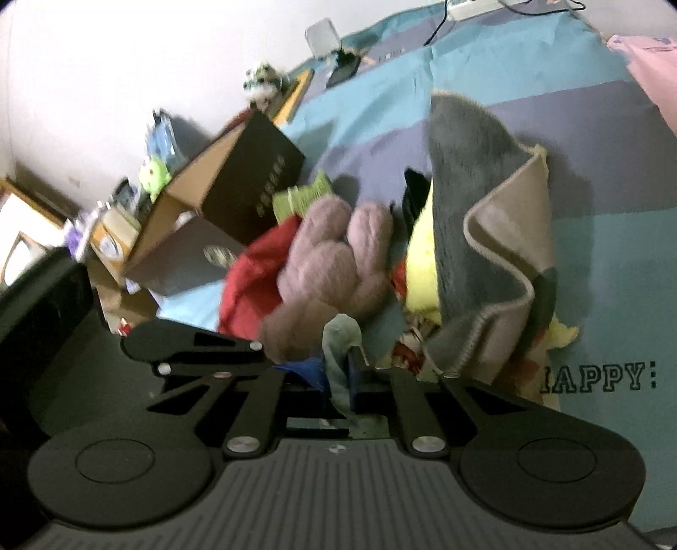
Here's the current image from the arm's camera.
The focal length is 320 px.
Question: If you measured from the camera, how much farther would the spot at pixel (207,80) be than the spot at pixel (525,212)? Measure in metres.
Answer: ~0.582 m

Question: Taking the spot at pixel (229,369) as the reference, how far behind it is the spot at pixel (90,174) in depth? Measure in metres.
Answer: ~1.034 m

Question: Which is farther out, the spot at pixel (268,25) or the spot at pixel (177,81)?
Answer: the spot at pixel (177,81)

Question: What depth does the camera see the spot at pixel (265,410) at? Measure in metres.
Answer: ~0.078 m

